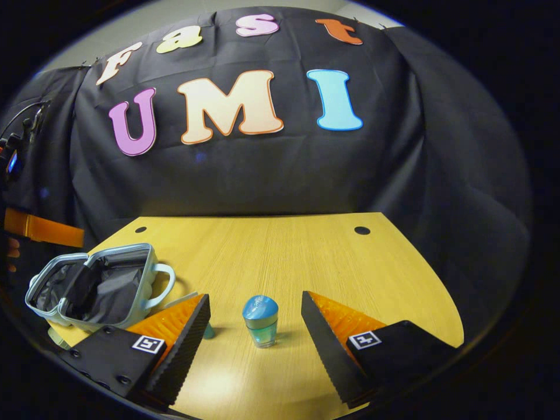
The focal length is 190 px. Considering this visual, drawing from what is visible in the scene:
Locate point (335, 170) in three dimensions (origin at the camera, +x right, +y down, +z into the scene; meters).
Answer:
(0.210, -0.168, 0.663)

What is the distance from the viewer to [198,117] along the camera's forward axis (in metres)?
0.564

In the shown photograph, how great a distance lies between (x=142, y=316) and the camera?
229 millimetres

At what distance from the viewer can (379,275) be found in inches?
14.85

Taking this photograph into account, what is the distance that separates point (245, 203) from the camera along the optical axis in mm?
703

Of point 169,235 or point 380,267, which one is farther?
point 169,235

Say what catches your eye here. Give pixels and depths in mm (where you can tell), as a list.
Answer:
- light wooden table (289, 257): 481 mm
- small pale-blue hard-shell suitcase (94, 286)
- rounded blue cap (259, 320): 174 mm

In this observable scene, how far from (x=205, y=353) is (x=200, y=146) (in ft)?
2.272

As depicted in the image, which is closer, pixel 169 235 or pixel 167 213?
pixel 169 235

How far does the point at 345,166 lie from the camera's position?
2.160 ft

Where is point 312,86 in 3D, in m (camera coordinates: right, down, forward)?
(0.142, -0.524, 0.554)

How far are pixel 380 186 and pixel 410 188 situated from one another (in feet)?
0.610

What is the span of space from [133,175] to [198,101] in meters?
0.453

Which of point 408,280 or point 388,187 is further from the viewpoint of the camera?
point 388,187

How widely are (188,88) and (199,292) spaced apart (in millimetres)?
792

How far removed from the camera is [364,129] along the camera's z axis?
607mm

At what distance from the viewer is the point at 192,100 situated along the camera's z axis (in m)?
0.537

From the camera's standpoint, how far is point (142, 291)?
0.267 metres
